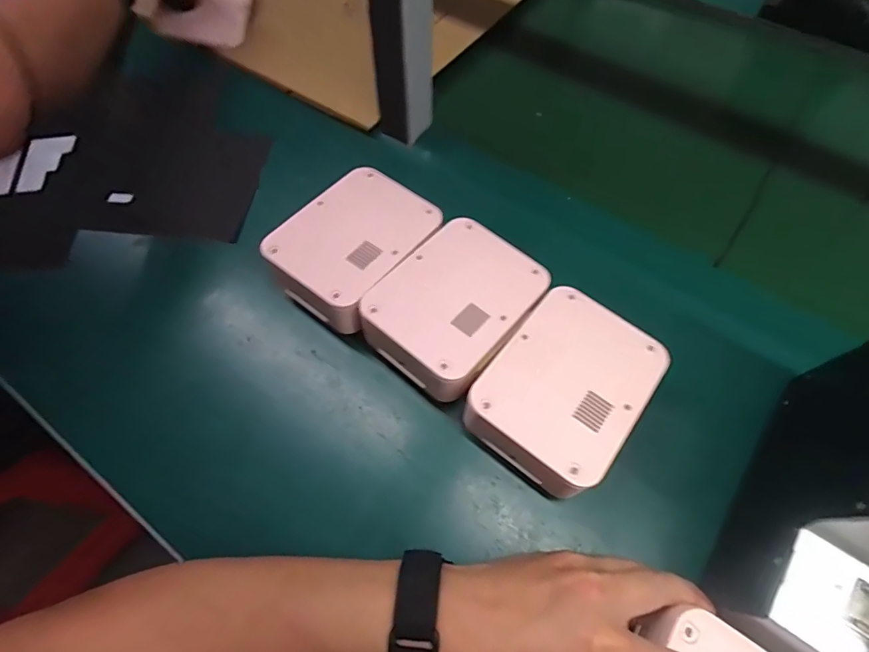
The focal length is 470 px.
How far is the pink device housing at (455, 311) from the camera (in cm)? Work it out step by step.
Opposite edges: (502, 238), (397, 369)
True size ≈ 13.1 cm
Size in the image = √((502 − 397)² + (369 − 238)²) = 168 px
Depth = focal length × true size ÷ size in the image = 470 × 13.1 ÷ 168 = 36.6 cm
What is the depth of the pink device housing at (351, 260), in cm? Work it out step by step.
Opposite edges: (393, 179), (297, 302)
True size ≈ 13.5 cm
Size in the image = √((393 − 297)² + (302 − 179)²) = 156 px
Depth = focal length × true size ÷ size in the image = 470 × 13.5 ÷ 156 = 40.7 cm
